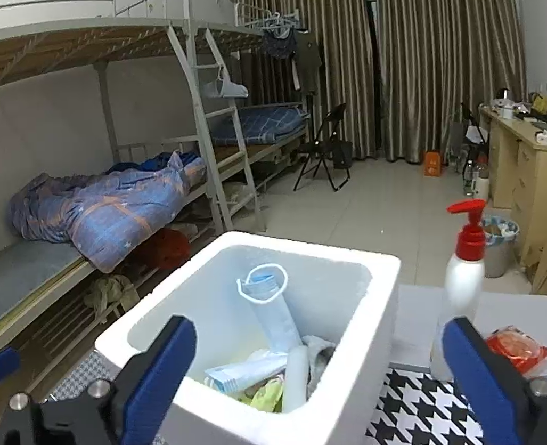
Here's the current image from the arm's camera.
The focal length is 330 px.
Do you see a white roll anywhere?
yes
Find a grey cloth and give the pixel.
(320, 351)
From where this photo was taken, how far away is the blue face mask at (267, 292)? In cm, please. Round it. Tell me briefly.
Its depth is about 28 centimeters.
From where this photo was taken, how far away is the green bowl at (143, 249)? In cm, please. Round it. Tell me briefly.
I can't see the green bowl here.
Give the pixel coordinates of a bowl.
I can't answer that: there isn't a bowl in the photo.
